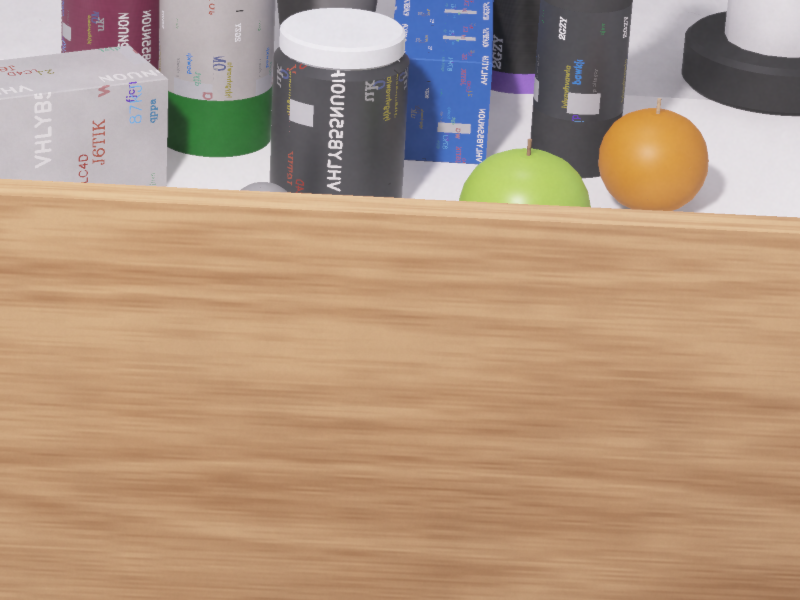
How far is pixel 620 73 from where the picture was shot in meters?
1.851

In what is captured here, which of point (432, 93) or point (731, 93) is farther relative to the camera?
point (731, 93)

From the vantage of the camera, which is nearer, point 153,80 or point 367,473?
point 367,473

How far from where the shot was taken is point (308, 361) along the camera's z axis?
53.41 inches

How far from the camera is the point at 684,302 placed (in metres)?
1.343

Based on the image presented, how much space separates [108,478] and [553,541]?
0.221 meters

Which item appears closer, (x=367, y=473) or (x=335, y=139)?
(x=367, y=473)

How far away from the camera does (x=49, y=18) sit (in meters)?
2.105

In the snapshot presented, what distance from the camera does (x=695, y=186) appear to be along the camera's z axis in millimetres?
1797

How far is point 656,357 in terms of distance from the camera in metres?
1.355

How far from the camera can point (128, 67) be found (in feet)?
5.912

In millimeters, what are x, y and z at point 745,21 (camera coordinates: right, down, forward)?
(245, -197, 2005)

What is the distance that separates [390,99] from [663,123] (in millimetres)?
178

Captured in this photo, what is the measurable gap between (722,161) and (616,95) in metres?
0.101

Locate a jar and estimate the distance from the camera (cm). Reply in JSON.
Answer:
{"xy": [339, 104], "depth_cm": 173.5}

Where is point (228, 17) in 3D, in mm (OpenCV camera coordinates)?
(-111, -183, 1829)

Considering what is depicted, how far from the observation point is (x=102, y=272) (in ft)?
4.389

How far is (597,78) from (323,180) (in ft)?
0.678
